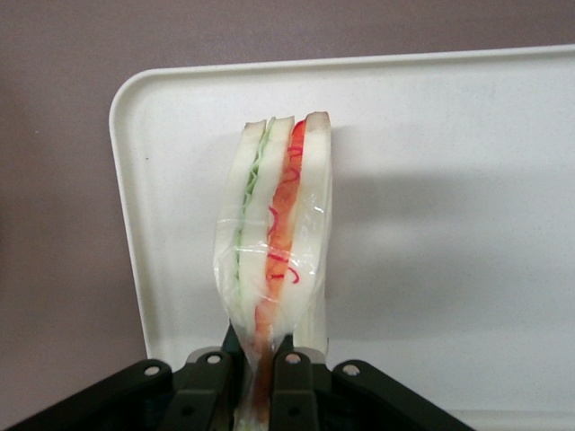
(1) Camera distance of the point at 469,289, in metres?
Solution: 0.238 m.
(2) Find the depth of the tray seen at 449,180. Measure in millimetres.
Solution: 220 mm.
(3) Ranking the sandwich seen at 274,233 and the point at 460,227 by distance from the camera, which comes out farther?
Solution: The point at 460,227.
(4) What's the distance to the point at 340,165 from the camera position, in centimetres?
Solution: 22.2 cm.
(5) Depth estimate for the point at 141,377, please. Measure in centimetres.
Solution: 10.5 cm.
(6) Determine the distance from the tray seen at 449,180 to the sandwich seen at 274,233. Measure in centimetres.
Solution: 13.9 cm.
